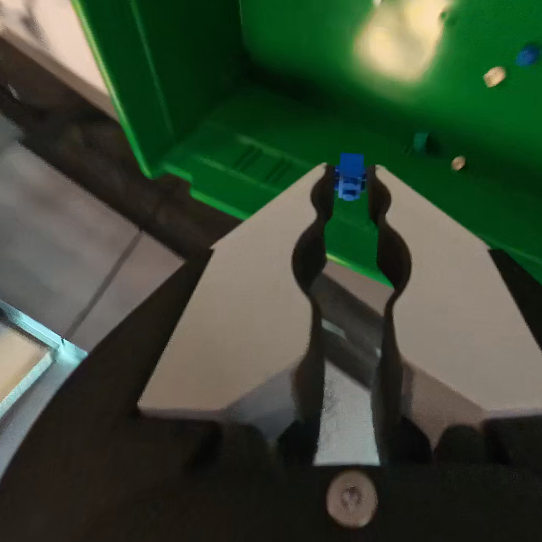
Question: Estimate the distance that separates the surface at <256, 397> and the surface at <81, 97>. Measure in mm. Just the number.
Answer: 1647

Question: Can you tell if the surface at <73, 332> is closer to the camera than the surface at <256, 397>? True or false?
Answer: false

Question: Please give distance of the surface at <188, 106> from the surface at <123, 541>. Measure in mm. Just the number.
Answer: 259

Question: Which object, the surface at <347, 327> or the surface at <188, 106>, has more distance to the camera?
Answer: surface at <347, 327>

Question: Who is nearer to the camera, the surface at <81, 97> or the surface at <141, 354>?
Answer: surface at <141, 354>

